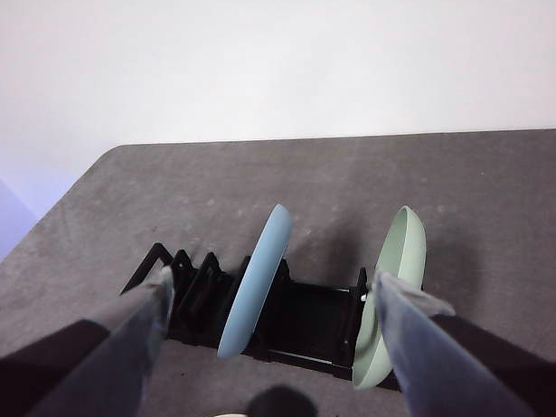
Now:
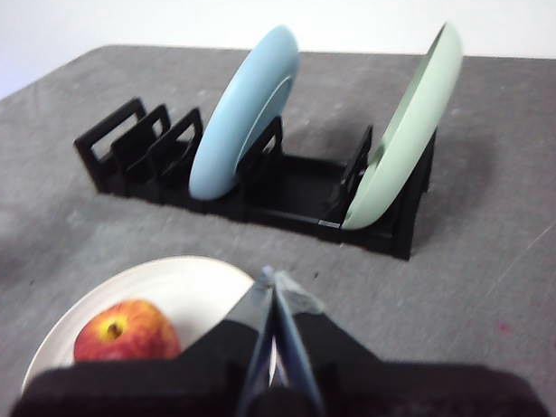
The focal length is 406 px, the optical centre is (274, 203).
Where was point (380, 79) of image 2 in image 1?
[369, 170]
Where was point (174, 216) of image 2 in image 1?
[207, 358]
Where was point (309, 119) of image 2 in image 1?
[310, 228]
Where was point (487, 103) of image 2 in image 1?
[470, 195]
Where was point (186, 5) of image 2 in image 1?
[183, 110]
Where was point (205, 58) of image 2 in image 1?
[208, 155]
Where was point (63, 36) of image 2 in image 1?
[76, 141]
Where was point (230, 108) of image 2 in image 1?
[243, 309]
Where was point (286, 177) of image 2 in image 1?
[298, 304]
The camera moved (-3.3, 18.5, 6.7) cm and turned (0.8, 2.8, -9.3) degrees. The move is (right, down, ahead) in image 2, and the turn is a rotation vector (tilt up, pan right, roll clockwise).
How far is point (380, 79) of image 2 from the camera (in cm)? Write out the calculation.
Same point in image 1: (369, 170)
Lens distortion: small
With the camera's turn undone = (369, 170) rotated by (-0.8, -2.8, 9.3) degrees = (352, 190)
Disparity in y = 190 - 79 = 111 px
Pixels from centre = 190 - 203 = -13 px
Depth = (focal length * move down - pixels from centre * move ahead) / disparity = (406 * 18.5 - (-13) * 6.7) / 111 = (7511 - (-87.1)) / 111 = 7598.1 / 111 = 68.5 cm
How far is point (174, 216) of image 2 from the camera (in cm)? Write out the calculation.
Same point in image 1: (207, 358)
Lens distortion: small
With the camera's turn undone = (207, 358) rotated by (-0.8, -2.8, 9.3) degrees = (161, 352)
Disparity in y = 352 - 216 = 136 px
Pixels from centre = 352 - 203 = 149 px
Depth = (focal length * move down - pixels from centre * move ahead) / disparity = (406 * 18.5 - 149 * 6.7) / 136 = (7511 - 998.3) / 136 = 6512.7 / 136 = 47.9 cm
